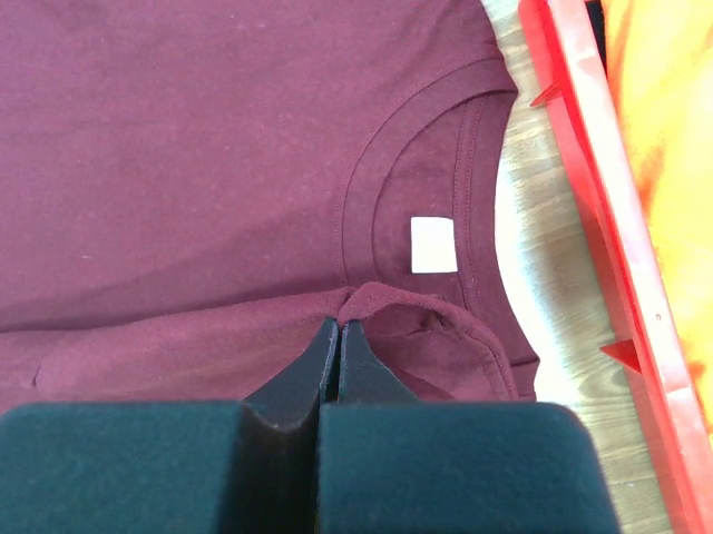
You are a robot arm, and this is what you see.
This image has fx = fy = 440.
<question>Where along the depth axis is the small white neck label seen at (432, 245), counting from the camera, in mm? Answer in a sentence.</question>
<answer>From where the picture was taken, the small white neck label seen at (432, 245) is about 258 millimetres away.</answer>
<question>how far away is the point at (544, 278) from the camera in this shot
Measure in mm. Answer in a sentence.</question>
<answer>From where the picture was taken, the point at (544, 278) is about 259 millimetres away.</answer>
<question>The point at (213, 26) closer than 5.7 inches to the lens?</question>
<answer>Nope</answer>
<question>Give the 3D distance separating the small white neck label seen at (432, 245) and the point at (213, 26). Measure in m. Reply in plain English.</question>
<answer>Straight-line distance, the small white neck label seen at (432, 245) to the point at (213, 26): 0.185 metres.</answer>
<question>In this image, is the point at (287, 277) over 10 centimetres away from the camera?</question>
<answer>Yep</answer>
